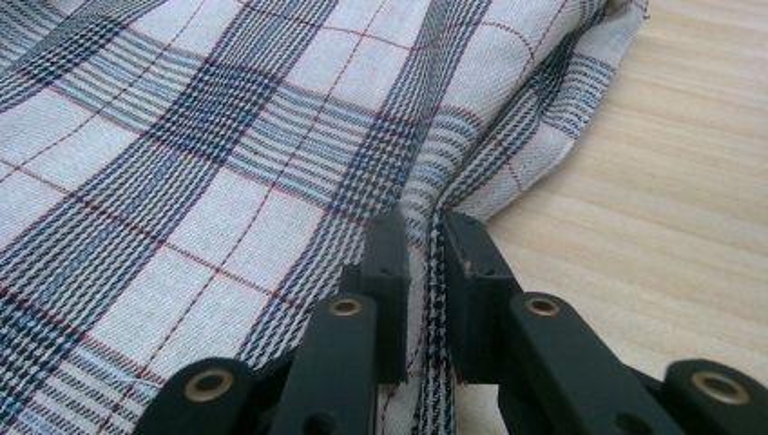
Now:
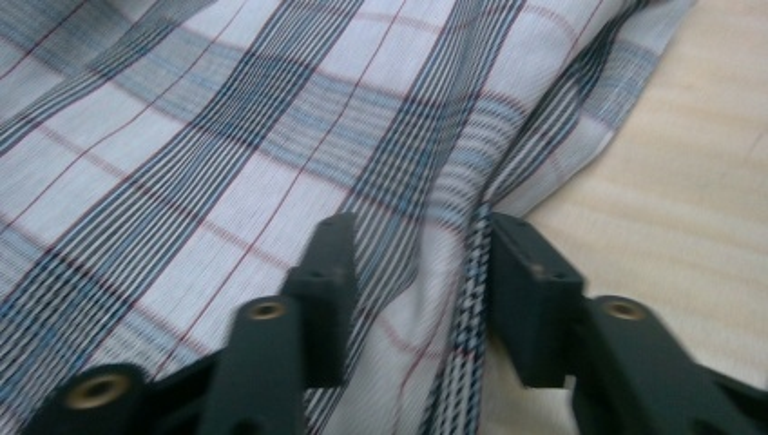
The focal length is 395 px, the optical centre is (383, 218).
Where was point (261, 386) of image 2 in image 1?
on the gripper
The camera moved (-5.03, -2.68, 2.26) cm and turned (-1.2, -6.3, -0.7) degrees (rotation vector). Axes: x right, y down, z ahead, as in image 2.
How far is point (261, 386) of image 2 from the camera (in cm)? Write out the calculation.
Match in image 1: it moves with the camera, so can't triangulate
Depth by eye ≈ 5.2 cm
